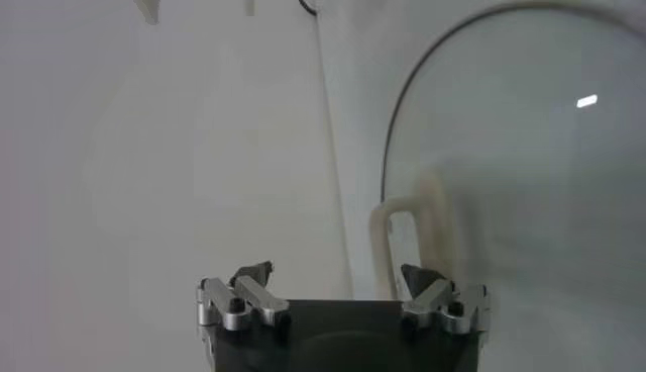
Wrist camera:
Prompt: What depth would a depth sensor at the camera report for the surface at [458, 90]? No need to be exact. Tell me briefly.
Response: The depth of the surface at [458, 90] is 213 millimeters.

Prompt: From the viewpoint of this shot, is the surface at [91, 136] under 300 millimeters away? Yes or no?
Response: no

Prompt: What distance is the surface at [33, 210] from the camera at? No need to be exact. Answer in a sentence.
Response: By my estimate, the surface at [33, 210] is 435 millimeters from the camera.

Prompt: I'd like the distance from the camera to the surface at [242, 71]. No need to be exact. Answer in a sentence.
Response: Looking through the camera, the surface at [242, 71] is about 503 millimeters away.

